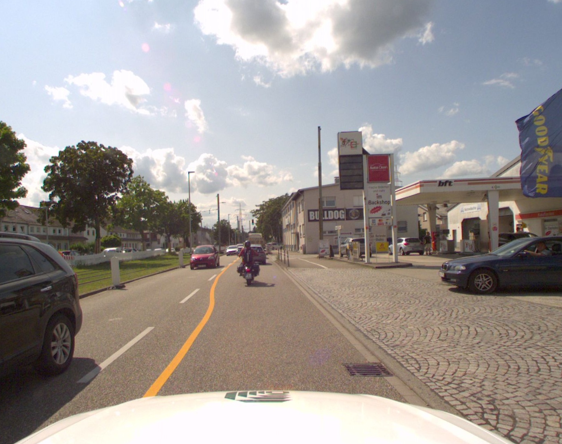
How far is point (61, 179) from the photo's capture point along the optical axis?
35328mm

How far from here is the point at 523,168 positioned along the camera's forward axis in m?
14.3

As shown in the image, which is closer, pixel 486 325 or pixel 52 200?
pixel 486 325

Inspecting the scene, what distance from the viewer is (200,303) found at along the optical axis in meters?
10.1

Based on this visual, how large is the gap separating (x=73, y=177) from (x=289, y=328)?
122 ft

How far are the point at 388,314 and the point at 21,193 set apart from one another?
2476 centimetres

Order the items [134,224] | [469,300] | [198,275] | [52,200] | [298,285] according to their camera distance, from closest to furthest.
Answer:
1. [469,300]
2. [298,285]
3. [198,275]
4. [52,200]
5. [134,224]

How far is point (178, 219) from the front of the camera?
69697 millimetres

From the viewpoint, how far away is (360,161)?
22.7m

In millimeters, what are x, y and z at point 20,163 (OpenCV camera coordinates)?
(-15227, -3359, 22061)

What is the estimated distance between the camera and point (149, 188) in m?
55.3

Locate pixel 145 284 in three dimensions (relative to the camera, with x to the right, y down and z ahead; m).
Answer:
(-5.63, 2.54, 15.74)

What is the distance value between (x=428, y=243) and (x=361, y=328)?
27.9m

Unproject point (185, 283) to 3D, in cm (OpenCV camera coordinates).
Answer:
(-387, 241, 1535)

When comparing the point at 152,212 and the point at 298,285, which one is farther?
the point at 152,212

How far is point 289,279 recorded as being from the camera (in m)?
16.6

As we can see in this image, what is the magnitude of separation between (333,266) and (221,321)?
1493 centimetres

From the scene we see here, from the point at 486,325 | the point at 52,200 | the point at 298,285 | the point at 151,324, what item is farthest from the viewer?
the point at 52,200

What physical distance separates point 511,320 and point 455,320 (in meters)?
0.84

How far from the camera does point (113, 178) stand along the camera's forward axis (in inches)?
1482

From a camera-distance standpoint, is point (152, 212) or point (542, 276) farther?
point (152, 212)

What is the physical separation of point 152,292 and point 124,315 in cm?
409

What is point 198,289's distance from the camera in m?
13.0
